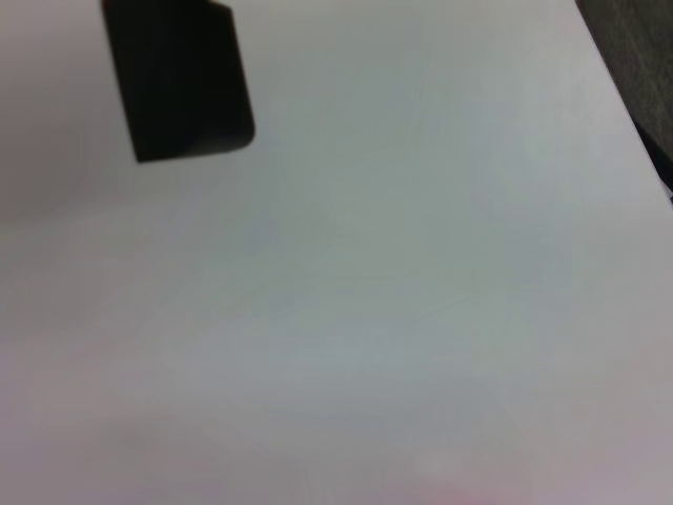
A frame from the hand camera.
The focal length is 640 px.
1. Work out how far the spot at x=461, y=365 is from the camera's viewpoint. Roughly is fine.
20 centimeters.
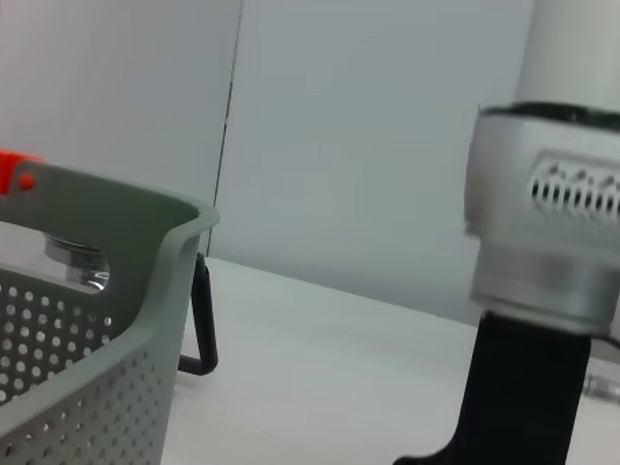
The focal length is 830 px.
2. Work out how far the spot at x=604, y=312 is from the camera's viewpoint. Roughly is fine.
35 centimeters.
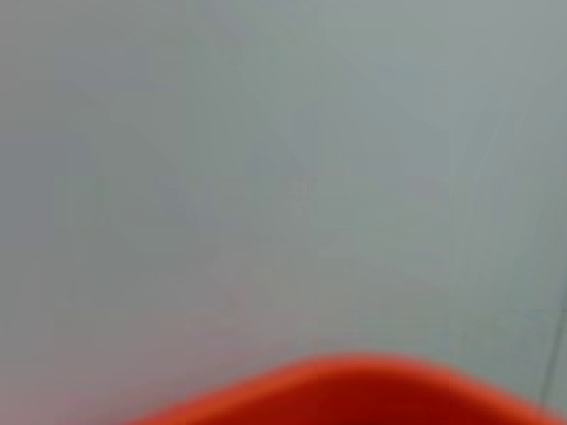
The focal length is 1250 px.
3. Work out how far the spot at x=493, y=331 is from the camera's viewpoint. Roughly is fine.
50 centimeters.
